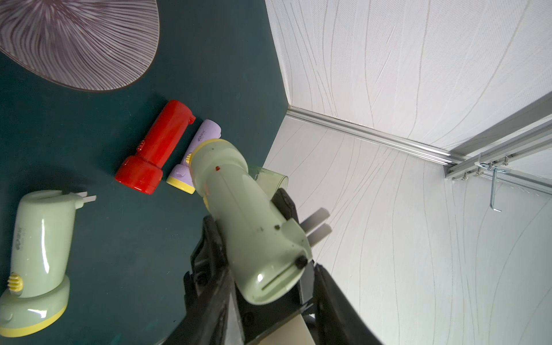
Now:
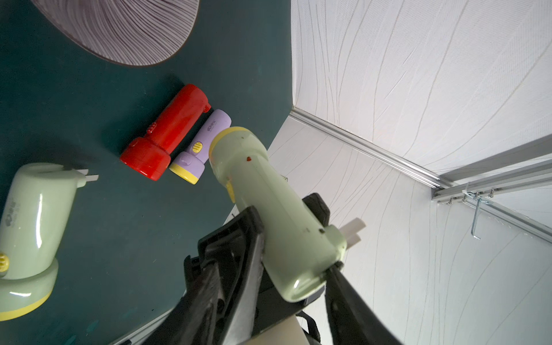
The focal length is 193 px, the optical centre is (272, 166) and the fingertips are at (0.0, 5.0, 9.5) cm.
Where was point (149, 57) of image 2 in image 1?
[120, 81]
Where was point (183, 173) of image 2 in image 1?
[179, 184]
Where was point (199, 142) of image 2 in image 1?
[191, 153]
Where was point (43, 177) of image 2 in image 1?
[43, 202]
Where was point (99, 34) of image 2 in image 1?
[72, 68]
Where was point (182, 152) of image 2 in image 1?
[176, 165]
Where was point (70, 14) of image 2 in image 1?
[43, 56]
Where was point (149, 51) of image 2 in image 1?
[120, 76]
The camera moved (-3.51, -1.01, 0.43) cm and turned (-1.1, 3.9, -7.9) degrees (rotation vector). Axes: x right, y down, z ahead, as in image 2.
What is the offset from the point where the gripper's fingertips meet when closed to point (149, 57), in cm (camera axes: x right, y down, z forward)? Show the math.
Match in image 1: (120, 81)
Lens distortion: small
Corrected for the turn = (120, 81) rotated by (1.1, -3.9, 7.9) degrees = (110, 49)
Disparity in x = 110 - 149 = -39 px
Pixels from centre = 110 - 272 = -162 px
Depth = (focal length * move right - pixels from centre * move ahead) / disparity = (193 * (-3.51) - (-162) * 0.43) / (-39) = (-677.43 - (-69.66)) / (-39) = -607.77 / (-39) = 15.6 cm
Right of the camera ≈ -10.0 cm
Down from the camera ≈ -8.2 cm
From the fingertips = (right, down, depth) - fingertips = (-10.0, -8.2, 15.6) - (0.0, 5.0, 9.5) = (-10.0, -13.2, 6.1) cm
Between the fingers? no
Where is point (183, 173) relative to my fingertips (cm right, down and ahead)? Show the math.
Match in image 1: (179, 184)
Lens distortion: small
Corrected for the turn = (179, 184) rotated by (1.1, -3.9, 7.9) degrees = (161, 167)
Disparity in x = 161 - 183 = -22 px
Pixels from centre = 161 - 272 = -111 px
Depth = (focal length * move right - pixels from centre * move ahead) / disparity = (193 * (-3.51) - (-111) * 0.43) / (-22) = (-677.43 - (-47.73)) / (-22) = -629.7 / (-22) = 28.6 cm
Right of the camera = (x - centre x) * depth / focal length = (183 - 272) * 28.6 / 193 = -13.2 cm
Down from the camera = (y - centre y) * depth / focal length = (173 - 166) * 28.6 / 193 = 1.0 cm
From the fingertips = (right, down, depth) - fingertips = (-13.2, 1.0, 28.6) - (0.0, 5.0, 9.5) = (-13.2, -4.0, 19.1) cm
Between the fingers? no
